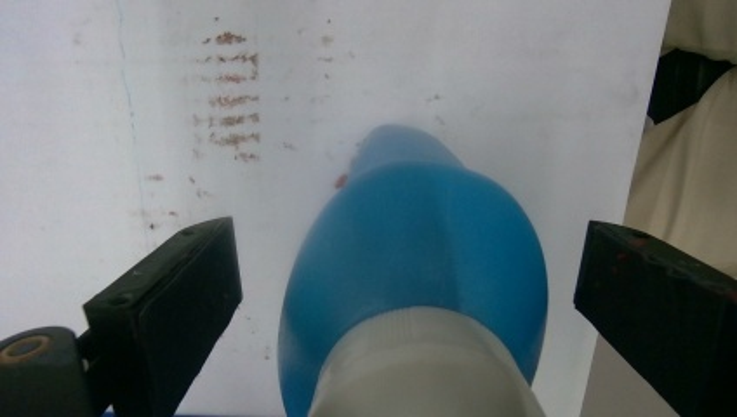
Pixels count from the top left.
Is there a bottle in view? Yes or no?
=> yes
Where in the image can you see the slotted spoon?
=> I can't answer that: there isn't a slotted spoon in the photo.
